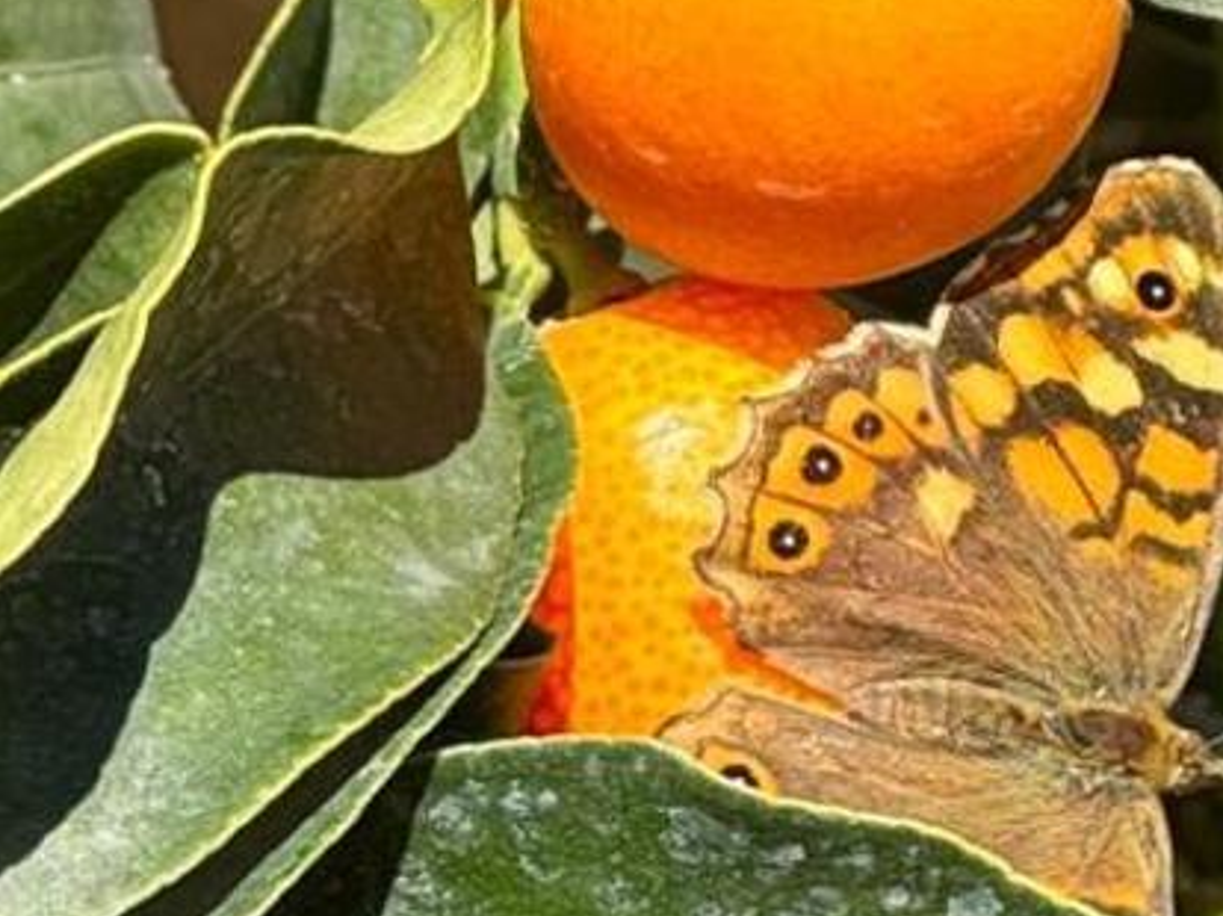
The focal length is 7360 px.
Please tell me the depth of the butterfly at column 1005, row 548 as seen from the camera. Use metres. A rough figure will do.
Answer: ~0.41 metres
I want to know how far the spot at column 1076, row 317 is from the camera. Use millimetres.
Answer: ~413 millimetres
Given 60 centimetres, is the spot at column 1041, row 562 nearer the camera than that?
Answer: yep
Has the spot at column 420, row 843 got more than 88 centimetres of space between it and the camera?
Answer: nope
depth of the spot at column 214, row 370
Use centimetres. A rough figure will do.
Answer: ~38 centimetres
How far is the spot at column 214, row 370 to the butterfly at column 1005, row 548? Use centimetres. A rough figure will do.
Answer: ~5 centimetres
